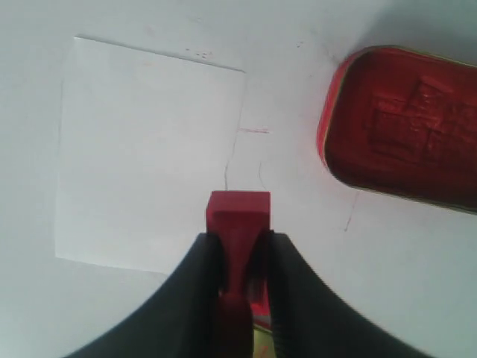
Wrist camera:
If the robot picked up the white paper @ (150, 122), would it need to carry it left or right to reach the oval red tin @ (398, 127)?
right
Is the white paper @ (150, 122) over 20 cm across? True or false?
false
